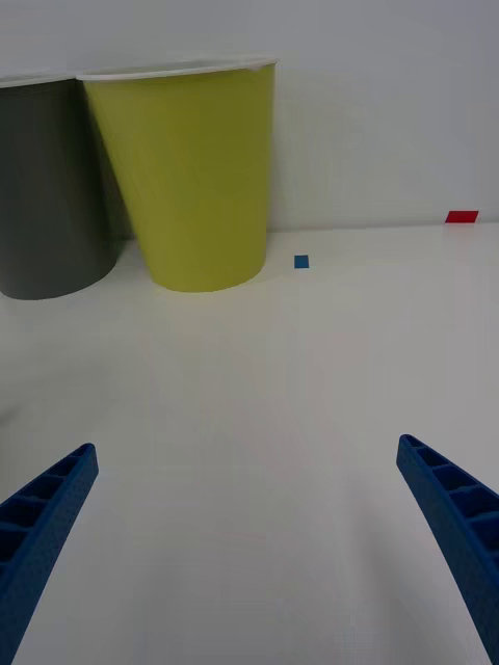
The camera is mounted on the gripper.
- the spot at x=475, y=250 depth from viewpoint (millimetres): 508
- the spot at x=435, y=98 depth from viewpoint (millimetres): 490
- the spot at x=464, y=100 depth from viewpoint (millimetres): 485
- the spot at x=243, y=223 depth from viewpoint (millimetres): 459
